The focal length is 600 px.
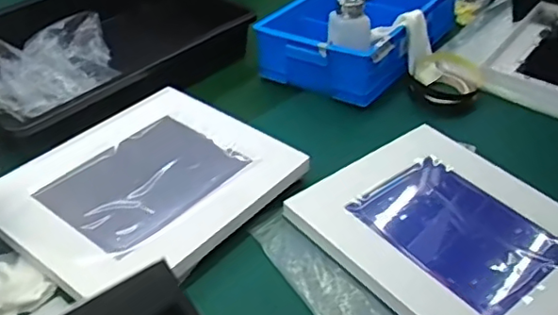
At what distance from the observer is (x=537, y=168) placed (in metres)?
0.918

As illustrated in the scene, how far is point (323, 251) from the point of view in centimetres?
64.9

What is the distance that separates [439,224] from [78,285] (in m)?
0.379

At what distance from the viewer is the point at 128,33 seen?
3.847 ft

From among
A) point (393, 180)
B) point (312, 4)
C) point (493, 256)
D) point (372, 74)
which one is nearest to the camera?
point (493, 256)

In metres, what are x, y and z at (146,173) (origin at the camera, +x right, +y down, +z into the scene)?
(-0.157, 0.018, 0.716)

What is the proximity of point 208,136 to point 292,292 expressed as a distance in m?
0.240

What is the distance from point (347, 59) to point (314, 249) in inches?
11.61

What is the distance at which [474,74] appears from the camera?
2.910 feet

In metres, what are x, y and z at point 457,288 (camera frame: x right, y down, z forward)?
(0.177, 0.129, 0.589)

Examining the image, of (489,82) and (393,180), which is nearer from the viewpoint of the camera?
(393,180)

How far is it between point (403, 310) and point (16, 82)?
0.549 metres

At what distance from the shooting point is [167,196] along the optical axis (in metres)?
0.681

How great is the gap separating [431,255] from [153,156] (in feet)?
1.134

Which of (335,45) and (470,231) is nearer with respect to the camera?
(470,231)

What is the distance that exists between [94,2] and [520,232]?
2.918 ft

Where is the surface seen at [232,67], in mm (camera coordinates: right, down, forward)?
(-80, -154, 1029)

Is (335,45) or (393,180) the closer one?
(393,180)

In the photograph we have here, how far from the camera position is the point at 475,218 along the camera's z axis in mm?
673

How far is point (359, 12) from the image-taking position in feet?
2.696

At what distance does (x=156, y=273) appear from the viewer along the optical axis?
392mm

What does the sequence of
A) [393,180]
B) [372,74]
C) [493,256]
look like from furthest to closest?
[372,74] > [393,180] > [493,256]

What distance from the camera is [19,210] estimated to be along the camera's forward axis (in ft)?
2.115
